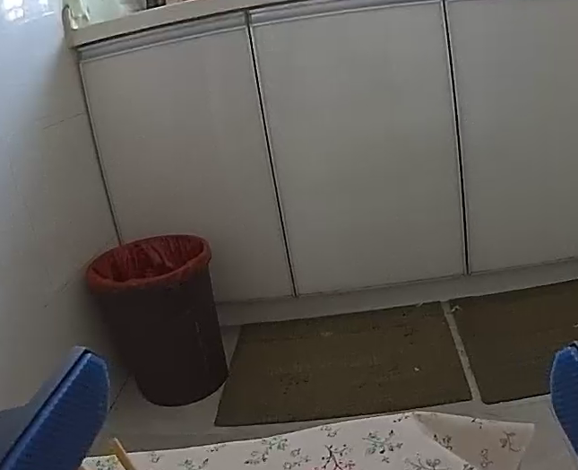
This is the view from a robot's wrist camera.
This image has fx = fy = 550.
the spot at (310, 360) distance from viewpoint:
119.5 centimetres
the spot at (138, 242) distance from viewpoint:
122.2 centimetres
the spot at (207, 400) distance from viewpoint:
111.8 centimetres
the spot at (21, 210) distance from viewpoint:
91.2 centimetres
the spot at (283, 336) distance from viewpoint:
130.4 centimetres
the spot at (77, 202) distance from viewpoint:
111.7 centimetres
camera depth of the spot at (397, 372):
109.7 centimetres
